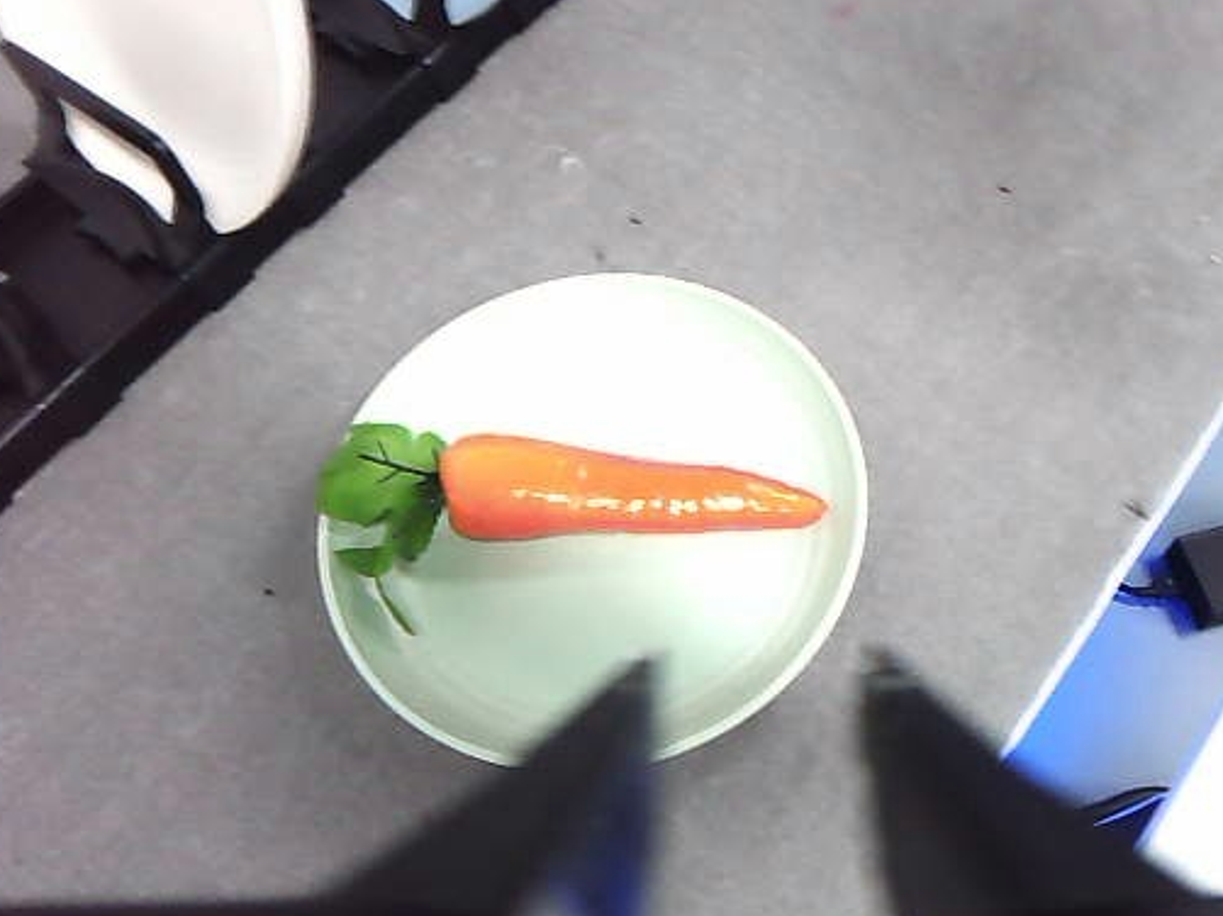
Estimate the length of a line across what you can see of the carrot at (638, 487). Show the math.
Actual size ≈ 12.4 cm
Edge pixels: (442, 487), (790, 487)
Size in pixels = 790 - 442 = 348 px
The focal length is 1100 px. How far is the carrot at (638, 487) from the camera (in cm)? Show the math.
Distance from the camera = focal length · actual size / size in pixels = 1100 · 12.4 / 348 = 39.2 cm
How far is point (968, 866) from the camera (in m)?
0.085
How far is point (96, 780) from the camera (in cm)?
41.0
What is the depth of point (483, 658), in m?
0.408
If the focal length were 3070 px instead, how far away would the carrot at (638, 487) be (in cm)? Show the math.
Distance from the camera = focal length · actual size / size in pixels = 3070 · 12.4 / 348 = 109.4 cm
